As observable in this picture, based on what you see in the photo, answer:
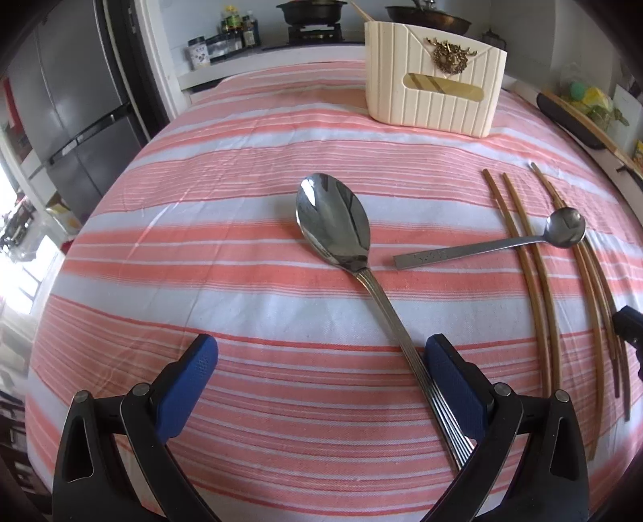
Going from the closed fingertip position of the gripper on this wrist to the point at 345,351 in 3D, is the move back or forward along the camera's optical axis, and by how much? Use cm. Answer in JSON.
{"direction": "back", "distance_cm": 1.9}

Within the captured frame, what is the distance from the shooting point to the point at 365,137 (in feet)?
0.728

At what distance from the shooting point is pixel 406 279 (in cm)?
13.1

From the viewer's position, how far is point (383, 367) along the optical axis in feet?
0.345

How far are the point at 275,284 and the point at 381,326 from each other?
0.061 metres

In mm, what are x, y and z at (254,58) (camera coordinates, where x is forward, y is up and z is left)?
(477, 560, 174)

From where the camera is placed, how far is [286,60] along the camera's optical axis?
486mm

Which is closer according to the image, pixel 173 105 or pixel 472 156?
pixel 472 156

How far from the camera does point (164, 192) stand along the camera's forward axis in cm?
20.0

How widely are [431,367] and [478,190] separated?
0.509ft

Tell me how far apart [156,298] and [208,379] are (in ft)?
0.241

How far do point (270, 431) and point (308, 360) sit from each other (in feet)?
0.127

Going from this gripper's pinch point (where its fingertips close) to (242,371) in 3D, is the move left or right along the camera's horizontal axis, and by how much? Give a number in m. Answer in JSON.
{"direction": "left", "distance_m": 0.037}

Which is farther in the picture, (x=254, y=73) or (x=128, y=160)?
(x=128, y=160)

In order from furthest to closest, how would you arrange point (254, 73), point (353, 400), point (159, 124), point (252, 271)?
point (159, 124) > point (254, 73) > point (252, 271) > point (353, 400)

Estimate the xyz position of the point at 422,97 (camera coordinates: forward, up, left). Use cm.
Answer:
(20.7, 18.3, -11.1)

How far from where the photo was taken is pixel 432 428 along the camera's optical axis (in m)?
0.085

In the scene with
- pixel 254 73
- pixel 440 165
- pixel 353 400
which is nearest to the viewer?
pixel 353 400

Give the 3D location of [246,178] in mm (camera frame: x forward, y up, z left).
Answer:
(195, 73, 61)

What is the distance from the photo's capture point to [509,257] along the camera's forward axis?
13.1 centimetres

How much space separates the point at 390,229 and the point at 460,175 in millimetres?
100

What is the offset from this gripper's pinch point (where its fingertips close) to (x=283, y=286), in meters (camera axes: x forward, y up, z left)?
(0.003, 0.023, 0.019)

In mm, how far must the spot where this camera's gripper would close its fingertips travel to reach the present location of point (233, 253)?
71

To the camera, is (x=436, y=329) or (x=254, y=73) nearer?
(x=436, y=329)

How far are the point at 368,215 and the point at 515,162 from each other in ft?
0.697

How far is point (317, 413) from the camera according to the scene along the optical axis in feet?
0.312

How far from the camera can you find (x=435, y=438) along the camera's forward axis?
8.2 centimetres
